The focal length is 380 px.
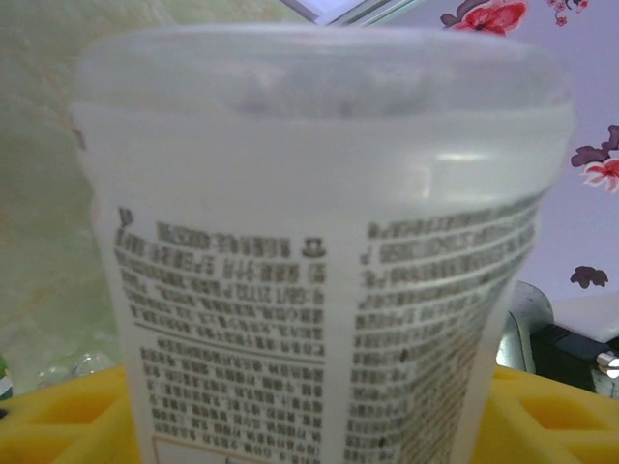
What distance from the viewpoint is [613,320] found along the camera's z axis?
1.706 feet

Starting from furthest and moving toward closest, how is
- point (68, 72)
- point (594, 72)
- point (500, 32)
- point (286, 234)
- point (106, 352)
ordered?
point (500, 32) → point (594, 72) → point (68, 72) → point (106, 352) → point (286, 234)

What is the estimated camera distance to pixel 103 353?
0.227 meters

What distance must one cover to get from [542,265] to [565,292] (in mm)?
48

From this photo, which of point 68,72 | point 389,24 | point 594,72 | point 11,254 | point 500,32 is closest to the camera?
point 11,254

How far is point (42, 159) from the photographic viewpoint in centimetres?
22.3

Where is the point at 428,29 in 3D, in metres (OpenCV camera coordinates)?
(0.191, -0.324, 0.604)

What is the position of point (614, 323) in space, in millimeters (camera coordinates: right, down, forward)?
(422, 127, 520)

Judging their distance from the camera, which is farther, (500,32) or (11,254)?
(500,32)

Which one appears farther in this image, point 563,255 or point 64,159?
point 563,255

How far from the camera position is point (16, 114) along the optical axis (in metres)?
0.217

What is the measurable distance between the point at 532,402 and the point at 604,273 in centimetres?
58.2

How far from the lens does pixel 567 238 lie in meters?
0.537

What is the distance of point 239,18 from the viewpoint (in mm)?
427

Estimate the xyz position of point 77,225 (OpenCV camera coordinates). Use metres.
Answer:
(-0.142, -0.004, 0.231)

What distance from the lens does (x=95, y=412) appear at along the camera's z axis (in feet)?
0.231

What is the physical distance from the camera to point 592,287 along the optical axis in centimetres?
52.8

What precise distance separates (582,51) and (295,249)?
0.640 m

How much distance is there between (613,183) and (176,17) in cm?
56.9

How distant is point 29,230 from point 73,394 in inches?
7.10

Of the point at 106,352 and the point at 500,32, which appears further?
the point at 500,32

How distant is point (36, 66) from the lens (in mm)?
232

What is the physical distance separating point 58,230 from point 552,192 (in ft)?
1.947
